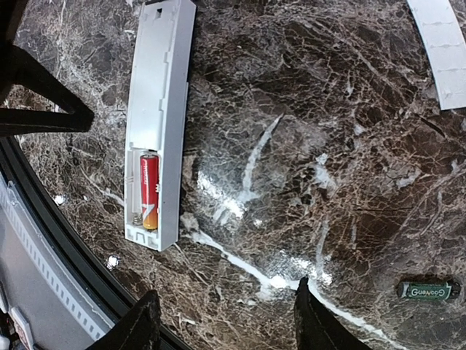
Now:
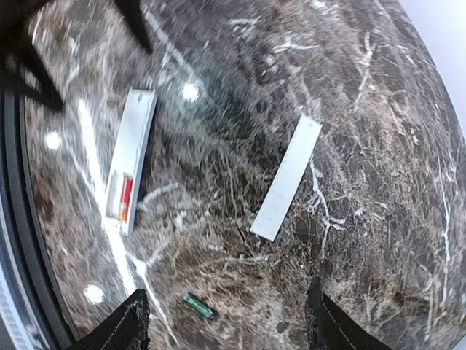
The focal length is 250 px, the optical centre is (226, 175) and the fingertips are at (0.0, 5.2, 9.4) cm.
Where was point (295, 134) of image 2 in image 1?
out of view
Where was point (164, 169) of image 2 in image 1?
[240, 112]
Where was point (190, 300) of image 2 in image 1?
[412, 290]
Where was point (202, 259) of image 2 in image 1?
[401, 214]
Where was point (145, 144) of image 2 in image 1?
[178, 97]
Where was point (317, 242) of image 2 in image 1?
out of view
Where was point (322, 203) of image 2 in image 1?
out of view
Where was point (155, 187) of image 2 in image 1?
[248, 152]
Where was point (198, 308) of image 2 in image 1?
[429, 295]
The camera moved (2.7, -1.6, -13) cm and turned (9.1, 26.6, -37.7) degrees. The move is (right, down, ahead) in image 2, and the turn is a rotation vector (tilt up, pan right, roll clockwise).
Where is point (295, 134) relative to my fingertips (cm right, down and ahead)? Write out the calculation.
Same point in image 1: out of view, so can't triangulate
Estimated depth: about 28.1 cm
Right of the camera: about 8.1 cm
Down from the camera: about -4.8 cm
Offset = (right, down, depth) - fingertips = (8.1, -4.8, 28.1) - (0.0, 5.2, 9.4) = (8.1, -10.0, 18.7) cm
Would the fingertips close on that exact spot? no
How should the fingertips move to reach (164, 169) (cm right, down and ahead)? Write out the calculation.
Same point in image 1: (240, 112)
Lens distortion: small
Without the rotation = (240, 112) rotated by (-9.1, -26.6, 37.7) degrees = (153, 133)
Parallax in y = 133 - 169 = -36 px
Pixels from centre = 133 - 175 = -42 px
Depth = (focal length * move down - pixels from centre * move ahead) / parallax = (250 * (-1.6) - (-42) * (-13)) / (-36) = (-400 - 546) / (-36) = -946 / (-36) = 26.3 cm
Right of the camera = (x - centre x) * depth / focal length = (164 - 226) * 26.3 / 250 = -6.5 cm
Down from the camera = (y - centre y) * depth / focal length = (169 - 175) * 26.3 / 250 = -0.6 cm
Offset = (right, down, depth) - fingertips = (-6.5, -0.6, 26.3) - (0.0, 5.2, 9.4) = (-6.5, -5.8, 16.9) cm
Would the fingertips close on that exact spot? no
